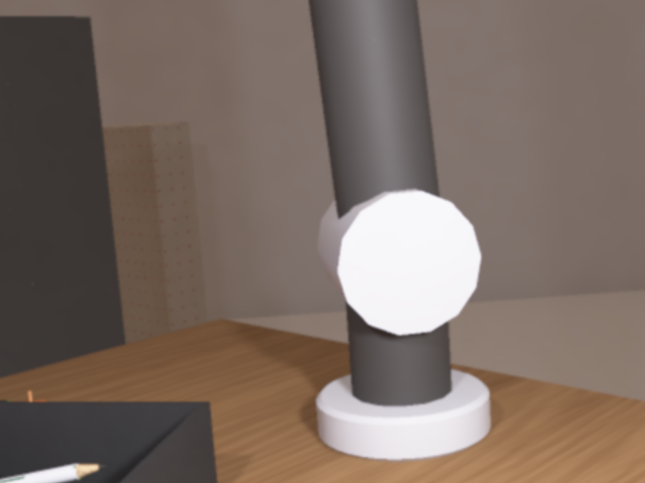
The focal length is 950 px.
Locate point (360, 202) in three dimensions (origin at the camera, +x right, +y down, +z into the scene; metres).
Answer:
(0.029, -0.029, 0.728)

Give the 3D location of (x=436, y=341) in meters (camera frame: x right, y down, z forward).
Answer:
(0.090, 0.079, 0.749)

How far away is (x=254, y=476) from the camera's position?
2.360 ft

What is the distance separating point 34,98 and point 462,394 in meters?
0.826

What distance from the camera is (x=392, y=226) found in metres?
0.706

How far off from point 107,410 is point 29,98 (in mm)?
762

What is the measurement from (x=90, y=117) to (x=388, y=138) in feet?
2.575

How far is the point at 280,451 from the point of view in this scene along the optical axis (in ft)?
2.511

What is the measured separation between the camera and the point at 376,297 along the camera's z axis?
712 mm

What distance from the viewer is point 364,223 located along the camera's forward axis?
0.703 meters

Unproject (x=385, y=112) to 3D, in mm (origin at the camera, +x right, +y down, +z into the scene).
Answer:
(47, -96, 710)

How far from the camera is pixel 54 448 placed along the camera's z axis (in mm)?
692

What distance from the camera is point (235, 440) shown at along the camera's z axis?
799 millimetres

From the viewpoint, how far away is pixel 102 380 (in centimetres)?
100.3

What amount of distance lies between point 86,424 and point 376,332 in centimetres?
22.7

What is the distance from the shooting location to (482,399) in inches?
29.77
